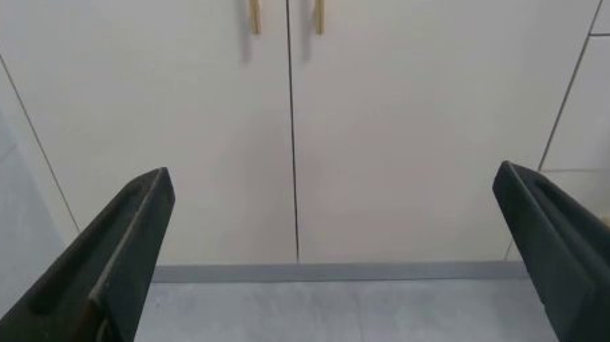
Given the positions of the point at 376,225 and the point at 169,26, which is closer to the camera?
the point at 169,26

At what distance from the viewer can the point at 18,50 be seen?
0.60 m

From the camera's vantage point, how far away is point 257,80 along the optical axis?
2.122ft

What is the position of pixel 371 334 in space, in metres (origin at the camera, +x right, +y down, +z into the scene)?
(0.133, 0.331, 0.865)

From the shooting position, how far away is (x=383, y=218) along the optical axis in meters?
0.81

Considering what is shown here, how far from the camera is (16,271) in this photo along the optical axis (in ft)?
2.19

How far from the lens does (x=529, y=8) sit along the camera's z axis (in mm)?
595

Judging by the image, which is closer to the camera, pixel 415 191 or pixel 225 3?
pixel 225 3

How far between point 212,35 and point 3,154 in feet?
1.20

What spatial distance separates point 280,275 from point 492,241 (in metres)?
0.45

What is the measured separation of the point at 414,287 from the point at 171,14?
0.72 meters

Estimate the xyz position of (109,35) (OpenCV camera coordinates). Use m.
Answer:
(-0.265, -0.183, 0.600)

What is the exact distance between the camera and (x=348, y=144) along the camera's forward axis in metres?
0.71

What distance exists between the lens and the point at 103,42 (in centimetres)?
60.5

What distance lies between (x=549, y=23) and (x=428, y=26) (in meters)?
0.17

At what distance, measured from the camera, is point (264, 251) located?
0.86 metres

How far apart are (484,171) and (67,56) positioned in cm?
67.1

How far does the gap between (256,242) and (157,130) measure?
0.944 feet

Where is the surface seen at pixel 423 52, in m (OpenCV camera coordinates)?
(0.166, -0.165, 0.627)

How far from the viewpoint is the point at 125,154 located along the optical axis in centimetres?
70.8
